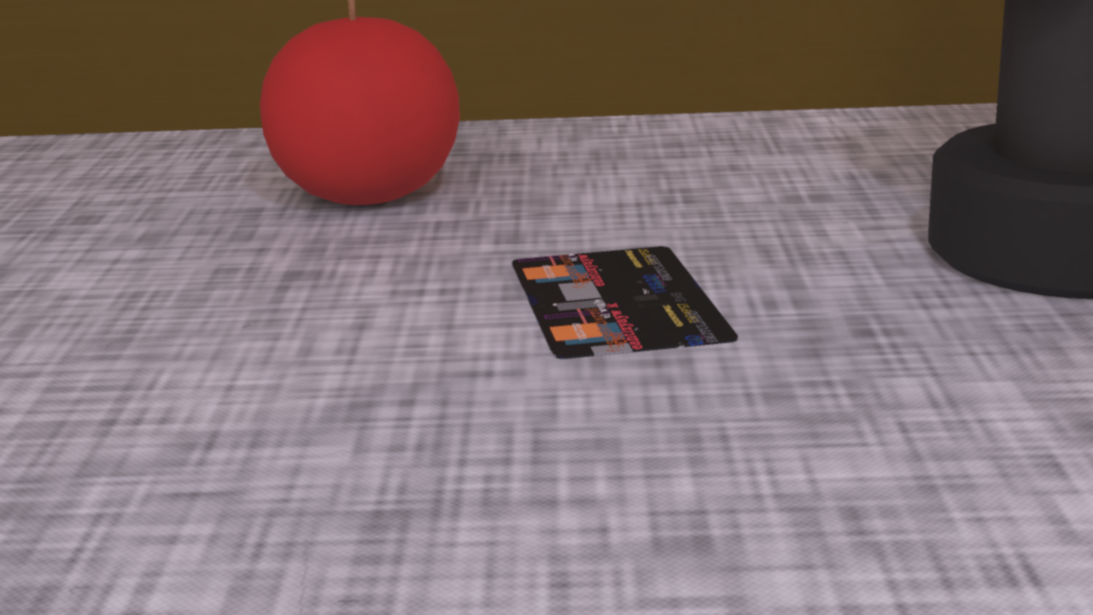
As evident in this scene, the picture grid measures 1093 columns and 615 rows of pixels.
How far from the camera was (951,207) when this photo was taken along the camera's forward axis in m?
0.460

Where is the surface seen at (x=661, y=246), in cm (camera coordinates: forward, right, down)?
(50.0, 3.9, -2.1)

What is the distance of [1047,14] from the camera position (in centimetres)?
43.5

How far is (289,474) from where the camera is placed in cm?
35.5

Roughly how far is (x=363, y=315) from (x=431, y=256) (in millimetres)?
56

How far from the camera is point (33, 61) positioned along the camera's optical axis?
3.177ft

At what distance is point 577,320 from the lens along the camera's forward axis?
0.439 m

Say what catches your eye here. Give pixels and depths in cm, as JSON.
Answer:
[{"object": "card", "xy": [619, 302], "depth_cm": 45.1}]

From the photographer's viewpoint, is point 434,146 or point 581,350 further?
point 434,146

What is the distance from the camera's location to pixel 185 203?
1.869 feet

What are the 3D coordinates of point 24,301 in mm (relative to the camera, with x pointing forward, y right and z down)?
(474, -167, -2)

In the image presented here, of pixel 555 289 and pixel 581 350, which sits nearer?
pixel 581 350

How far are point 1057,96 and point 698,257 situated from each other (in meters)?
0.123

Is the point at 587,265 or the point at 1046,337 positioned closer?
the point at 1046,337

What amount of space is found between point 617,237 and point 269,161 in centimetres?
18.3

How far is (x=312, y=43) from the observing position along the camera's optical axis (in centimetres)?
53.0

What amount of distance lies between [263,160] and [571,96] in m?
0.382

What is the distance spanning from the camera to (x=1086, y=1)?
427 millimetres
